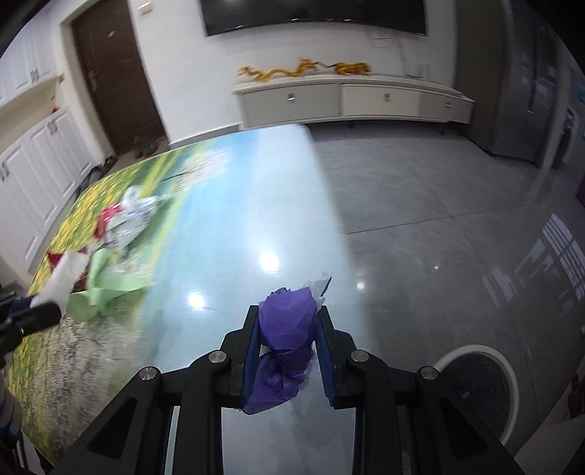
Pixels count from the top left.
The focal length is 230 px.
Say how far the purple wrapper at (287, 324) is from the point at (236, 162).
30.2 cm
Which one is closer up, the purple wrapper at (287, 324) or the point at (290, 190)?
The purple wrapper at (287, 324)
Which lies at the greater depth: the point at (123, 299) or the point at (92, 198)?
The point at (92, 198)
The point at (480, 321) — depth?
53.7 cm
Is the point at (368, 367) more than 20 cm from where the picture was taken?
No
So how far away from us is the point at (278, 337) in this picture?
9.0 cm
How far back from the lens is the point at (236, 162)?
33.9 cm
